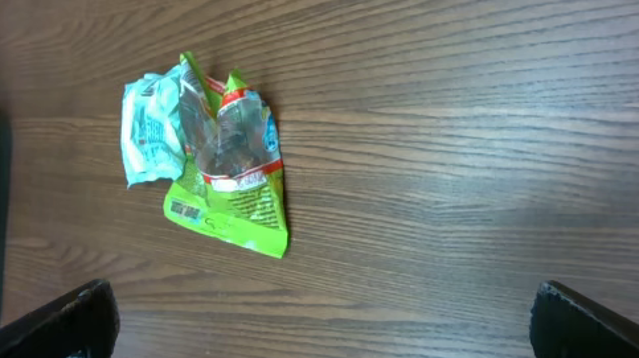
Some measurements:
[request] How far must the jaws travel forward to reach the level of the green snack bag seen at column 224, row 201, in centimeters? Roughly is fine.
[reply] 25 cm in the pointing direction.
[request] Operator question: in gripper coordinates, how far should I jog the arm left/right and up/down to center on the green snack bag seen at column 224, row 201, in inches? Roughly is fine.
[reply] In the gripper's own frame, pointing the fingers straight at the green snack bag seen at column 224, row 201 calls for a shift of 3 in left and 5 in down.
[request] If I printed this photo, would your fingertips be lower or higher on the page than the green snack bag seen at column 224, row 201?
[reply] The fingertips are lower in the photo.
